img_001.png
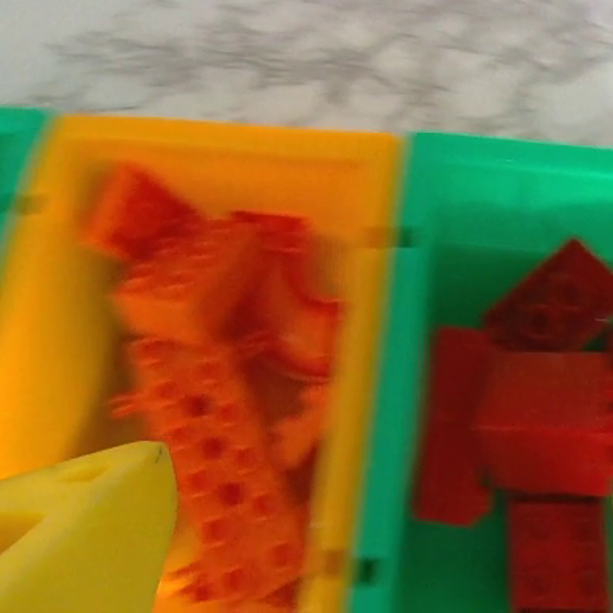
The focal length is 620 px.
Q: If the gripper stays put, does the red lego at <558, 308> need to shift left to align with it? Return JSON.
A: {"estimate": true}
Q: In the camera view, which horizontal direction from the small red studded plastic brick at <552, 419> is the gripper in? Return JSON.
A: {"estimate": "left"}
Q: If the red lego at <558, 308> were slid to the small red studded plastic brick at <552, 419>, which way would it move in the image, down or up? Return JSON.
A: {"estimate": "down"}
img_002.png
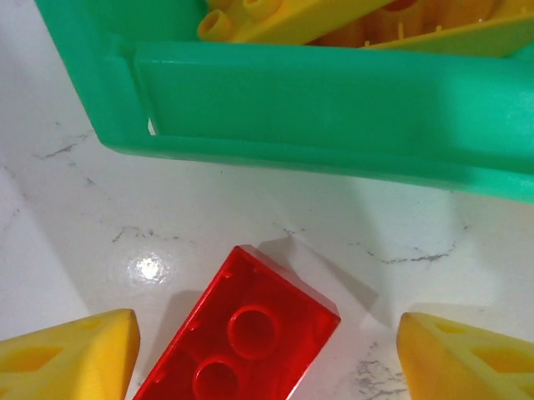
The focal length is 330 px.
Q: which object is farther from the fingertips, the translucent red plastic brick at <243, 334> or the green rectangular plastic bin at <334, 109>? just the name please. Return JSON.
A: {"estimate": "green rectangular plastic bin"}
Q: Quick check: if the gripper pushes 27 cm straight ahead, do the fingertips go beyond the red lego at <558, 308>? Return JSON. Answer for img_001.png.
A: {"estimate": true}
